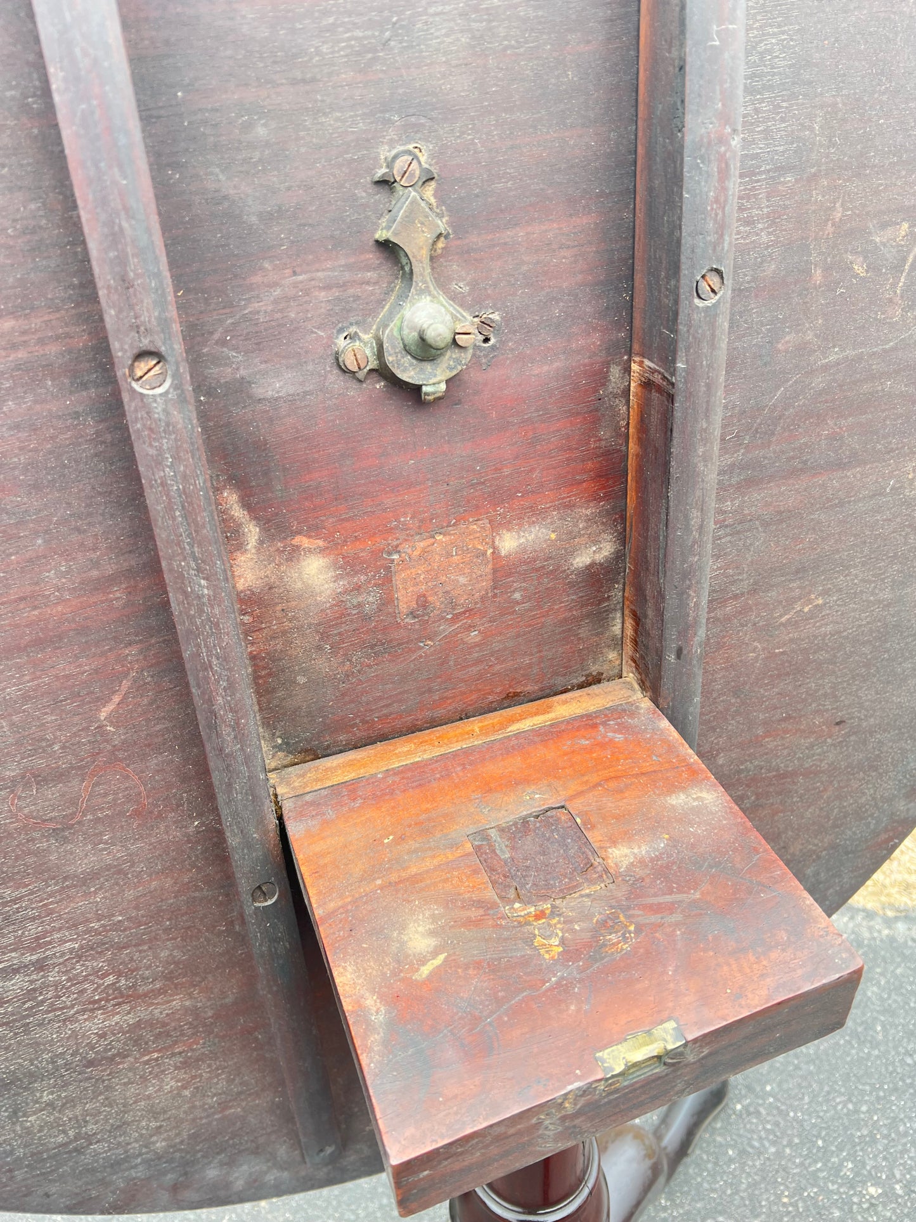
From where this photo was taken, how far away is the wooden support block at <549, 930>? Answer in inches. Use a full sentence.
The wooden support block at <549, 930> is at a depth of 25.2 inches.
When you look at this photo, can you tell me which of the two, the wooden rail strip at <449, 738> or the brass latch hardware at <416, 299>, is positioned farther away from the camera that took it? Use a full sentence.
Between the wooden rail strip at <449, 738> and the brass latch hardware at <416, 299>, the object deeper in the scene is the wooden rail strip.
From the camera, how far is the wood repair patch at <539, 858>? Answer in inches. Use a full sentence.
Measured from the camera, the wood repair patch at <539, 858> is 26.2 inches away.
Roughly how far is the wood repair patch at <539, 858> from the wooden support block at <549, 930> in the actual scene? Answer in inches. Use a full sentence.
The distance from the wood repair patch at <539, 858> to the wooden support block at <549, 930> is 1.5 inches.
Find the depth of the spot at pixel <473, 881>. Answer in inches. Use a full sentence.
The distance from the camera to the spot at pixel <473, 881> comes out to 26.0 inches.
